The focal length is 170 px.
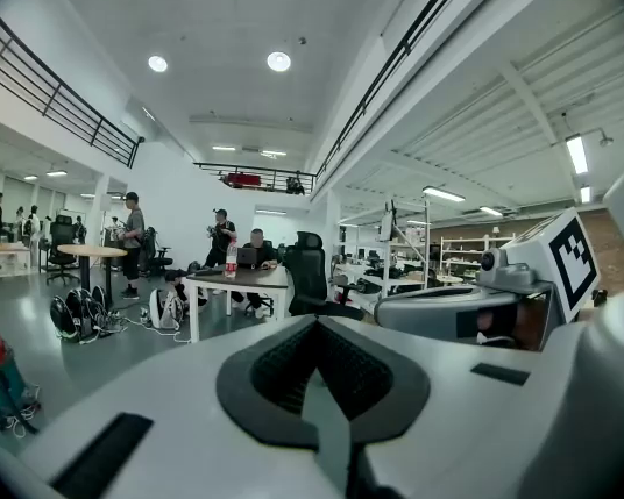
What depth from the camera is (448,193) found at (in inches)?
115.35

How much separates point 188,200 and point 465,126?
5.784 m

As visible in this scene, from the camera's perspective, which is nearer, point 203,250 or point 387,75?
point 387,75

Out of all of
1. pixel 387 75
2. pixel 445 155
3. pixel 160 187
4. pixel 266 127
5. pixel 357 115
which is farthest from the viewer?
pixel 266 127

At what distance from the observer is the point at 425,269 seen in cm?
191.3

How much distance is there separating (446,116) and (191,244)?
556.4cm

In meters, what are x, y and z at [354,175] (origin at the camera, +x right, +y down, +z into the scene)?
(0.779, -1.352, 2.975)

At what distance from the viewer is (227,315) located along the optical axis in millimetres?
2368

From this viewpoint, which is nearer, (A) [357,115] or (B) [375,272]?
(B) [375,272]

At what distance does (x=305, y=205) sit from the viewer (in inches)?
244.97

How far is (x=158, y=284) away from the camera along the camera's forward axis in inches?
119.62

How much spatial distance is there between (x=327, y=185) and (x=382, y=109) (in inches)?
98.65

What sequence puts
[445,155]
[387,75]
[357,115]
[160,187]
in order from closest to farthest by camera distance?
[387,75] → [445,155] → [357,115] → [160,187]

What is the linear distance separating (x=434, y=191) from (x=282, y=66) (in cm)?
427.4

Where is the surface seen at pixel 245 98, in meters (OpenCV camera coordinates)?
(-2.490, -5.441, 4.825)

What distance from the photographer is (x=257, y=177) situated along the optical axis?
19.980 ft

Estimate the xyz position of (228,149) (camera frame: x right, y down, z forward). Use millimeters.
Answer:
(-4324, -5057, 7686)

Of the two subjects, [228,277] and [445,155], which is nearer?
[228,277]

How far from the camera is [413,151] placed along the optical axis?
2304mm

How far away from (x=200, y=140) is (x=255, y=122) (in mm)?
3340

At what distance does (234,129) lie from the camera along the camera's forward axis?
6478mm

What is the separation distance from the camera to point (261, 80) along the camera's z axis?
13.309 ft

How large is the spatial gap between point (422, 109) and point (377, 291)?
2.656m
